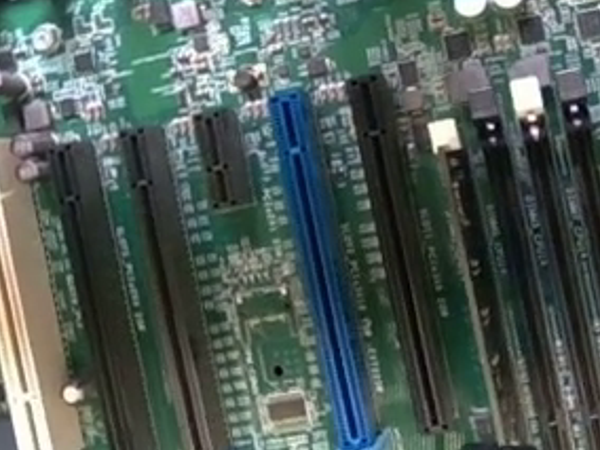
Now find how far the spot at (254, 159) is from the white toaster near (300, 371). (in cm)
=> I can't spot any white toaster.
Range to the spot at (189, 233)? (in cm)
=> The depth is 22.9 centimetres.
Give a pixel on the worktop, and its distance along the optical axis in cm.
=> I don't see any worktop in this image.
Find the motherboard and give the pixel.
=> (248, 336)
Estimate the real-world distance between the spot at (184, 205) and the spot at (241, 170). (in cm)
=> About 2.0 centimetres.
